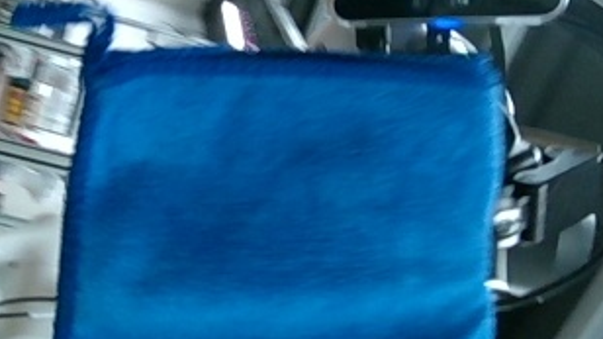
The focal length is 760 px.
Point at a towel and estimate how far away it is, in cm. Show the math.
Location: (273, 249)
Opposite edges: (61, 249), (489, 277)
Size in pixels = sqrt((489 - 61)^2 + (277 - 249)^2) = 429 px
Real size ≈ 11.1 cm
Distance from the camera = focal length * real size / size in pixels = 760 * 11.1 / 429 = 19.7 cm
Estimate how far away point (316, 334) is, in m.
0.19
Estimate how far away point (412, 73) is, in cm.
19.4
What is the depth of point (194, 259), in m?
0.19
